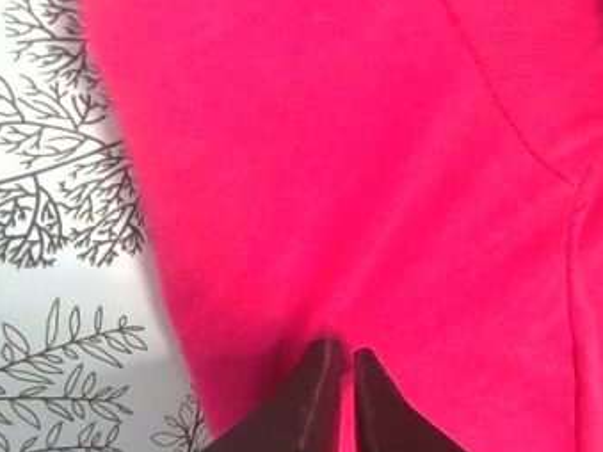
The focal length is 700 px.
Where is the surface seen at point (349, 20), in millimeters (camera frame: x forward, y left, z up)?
(138, -10, 40)

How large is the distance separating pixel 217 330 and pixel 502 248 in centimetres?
7.5

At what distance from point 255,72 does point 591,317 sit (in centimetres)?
12.3

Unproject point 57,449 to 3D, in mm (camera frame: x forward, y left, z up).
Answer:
(127, 44, -41)

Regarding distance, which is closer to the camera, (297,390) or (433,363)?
(297,390)

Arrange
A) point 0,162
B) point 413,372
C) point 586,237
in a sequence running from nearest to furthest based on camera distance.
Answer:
point 0,162 < point 413,372 < point 586,237

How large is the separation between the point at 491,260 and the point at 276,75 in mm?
72

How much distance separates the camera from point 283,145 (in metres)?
0.133

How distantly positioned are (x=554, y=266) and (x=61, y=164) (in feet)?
0.410

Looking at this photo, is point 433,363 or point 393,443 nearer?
point 393,443

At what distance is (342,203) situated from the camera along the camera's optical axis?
14.2cm

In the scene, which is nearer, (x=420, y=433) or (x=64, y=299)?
(x=420, y=433)

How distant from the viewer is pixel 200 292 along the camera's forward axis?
0.432 ft

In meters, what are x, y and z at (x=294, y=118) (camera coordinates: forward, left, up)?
(0.134, 0.001, 0.020)

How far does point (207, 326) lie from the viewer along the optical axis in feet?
0.440

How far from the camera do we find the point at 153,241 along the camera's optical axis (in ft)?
0.415

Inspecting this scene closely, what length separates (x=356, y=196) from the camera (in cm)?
14.4

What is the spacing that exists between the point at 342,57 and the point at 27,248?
6.8 cm

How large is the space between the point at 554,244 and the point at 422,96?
0.194 feet

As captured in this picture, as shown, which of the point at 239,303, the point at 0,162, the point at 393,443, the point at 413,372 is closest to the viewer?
the point at 393,443

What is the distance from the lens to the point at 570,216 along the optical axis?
18.1cm

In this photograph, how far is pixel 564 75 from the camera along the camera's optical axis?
173mm

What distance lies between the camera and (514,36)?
16.4 cm
